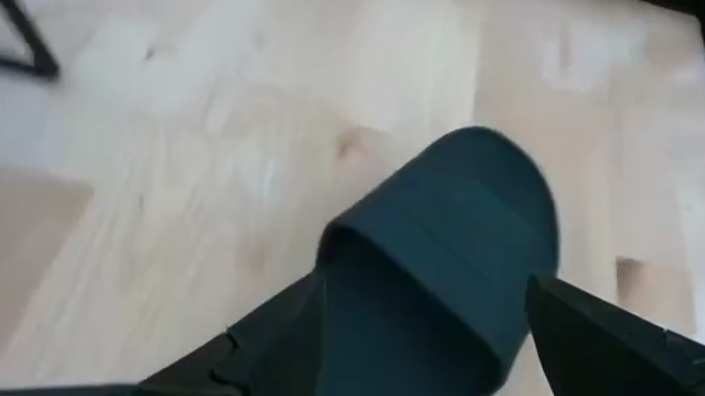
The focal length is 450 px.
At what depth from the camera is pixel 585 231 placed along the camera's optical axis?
0.253 m

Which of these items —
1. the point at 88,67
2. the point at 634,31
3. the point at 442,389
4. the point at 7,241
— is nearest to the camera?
the point at 442,389

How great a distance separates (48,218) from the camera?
0.739 ft

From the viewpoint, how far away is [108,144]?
0.815 feet

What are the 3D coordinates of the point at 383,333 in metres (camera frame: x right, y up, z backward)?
(0.014, -0.058, -0.190)

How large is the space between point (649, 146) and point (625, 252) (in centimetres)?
8.9

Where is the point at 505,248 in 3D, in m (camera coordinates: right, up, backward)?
(0.069, -0.023, -0.198)

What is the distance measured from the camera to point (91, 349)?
19.9 cm

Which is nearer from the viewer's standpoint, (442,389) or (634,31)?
(442,389)

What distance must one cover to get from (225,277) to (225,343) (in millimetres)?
155

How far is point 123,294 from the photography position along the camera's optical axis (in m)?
0.211

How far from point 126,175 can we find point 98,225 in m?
0.030

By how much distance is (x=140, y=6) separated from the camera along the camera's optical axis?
0.299 metres

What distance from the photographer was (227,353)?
0.068 meters

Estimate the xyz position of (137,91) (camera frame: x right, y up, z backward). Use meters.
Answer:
(-0.121, 0.060, -0.267)

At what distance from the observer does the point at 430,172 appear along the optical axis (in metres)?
0.212

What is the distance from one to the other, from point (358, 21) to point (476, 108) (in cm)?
10.2

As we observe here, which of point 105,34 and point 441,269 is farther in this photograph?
point 105,34

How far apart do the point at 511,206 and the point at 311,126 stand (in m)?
0.122

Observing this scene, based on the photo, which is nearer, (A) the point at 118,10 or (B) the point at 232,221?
(B) the point at 232,221

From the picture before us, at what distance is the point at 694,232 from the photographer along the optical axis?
26.2cm

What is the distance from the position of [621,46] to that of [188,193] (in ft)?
1.078

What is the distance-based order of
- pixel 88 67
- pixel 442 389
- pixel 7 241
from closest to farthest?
pixel 442 389
pixel 7 241
pixel 88 67
